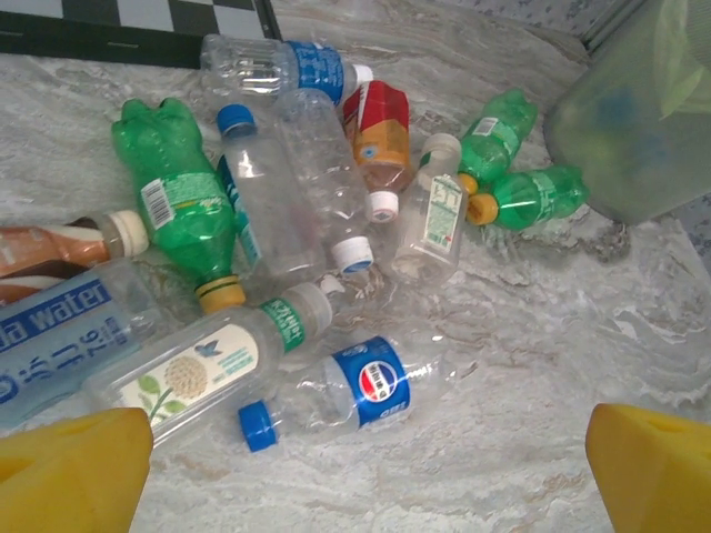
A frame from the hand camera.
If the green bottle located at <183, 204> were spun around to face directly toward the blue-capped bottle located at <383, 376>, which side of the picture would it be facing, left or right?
right

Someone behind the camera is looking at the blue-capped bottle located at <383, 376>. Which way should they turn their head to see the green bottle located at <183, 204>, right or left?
left

